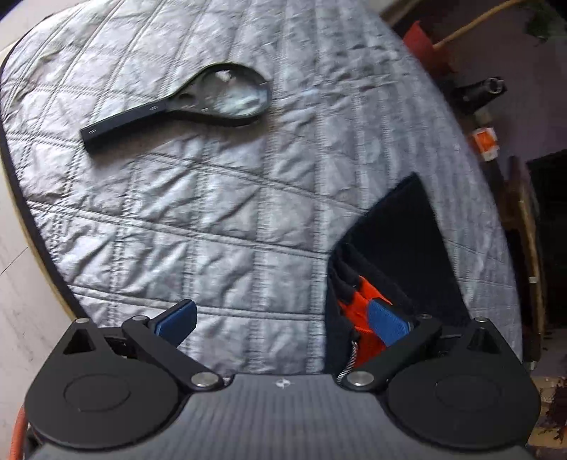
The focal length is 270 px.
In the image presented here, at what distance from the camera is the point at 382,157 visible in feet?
0.91

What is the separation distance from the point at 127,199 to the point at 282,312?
139 mm

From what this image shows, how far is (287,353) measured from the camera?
0.19 meters

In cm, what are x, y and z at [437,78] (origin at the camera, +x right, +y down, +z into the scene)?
(57.6, -59.9, 71.8)

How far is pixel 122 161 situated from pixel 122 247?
0.06 meters

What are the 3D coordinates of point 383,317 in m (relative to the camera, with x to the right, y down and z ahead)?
(0.049, 0.037, 0.116)

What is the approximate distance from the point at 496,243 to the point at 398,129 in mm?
370

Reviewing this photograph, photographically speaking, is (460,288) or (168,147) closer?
(168,147)

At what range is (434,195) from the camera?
323 millimetres

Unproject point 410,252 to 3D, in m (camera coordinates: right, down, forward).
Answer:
(0.141, 0.014, 0.266)

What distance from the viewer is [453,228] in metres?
0.34

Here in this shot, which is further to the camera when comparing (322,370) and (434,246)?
(434,246)

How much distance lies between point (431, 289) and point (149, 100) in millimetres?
355

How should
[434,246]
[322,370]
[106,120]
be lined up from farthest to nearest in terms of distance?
[434,246]
[322,370]
[106,120]

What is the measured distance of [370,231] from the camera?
24.0 centimetres

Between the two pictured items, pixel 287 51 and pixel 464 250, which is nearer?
pixel 287 51

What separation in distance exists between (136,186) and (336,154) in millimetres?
182

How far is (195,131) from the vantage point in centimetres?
18.3

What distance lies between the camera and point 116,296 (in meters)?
0.14

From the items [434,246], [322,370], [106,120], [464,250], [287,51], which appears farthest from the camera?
[464,250]

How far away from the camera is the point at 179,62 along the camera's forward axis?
18.5 cm

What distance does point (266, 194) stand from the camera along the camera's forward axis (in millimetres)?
203

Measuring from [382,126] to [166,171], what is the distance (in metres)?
0.26
